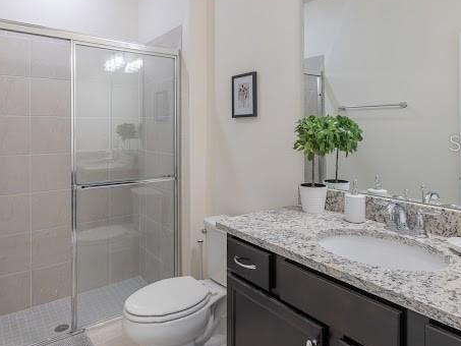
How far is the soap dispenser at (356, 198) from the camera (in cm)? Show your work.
Opposite edges: (355, 179), (355, 223)
Actual size ≈ 18.7 cm
Size in pixels = 223 - 179 = 44 px
Focal length ≈ 340 px
Distance from the camera = focal length × actual size / size in pixels = 340 × 18.7 / 44 = 144.5 cm
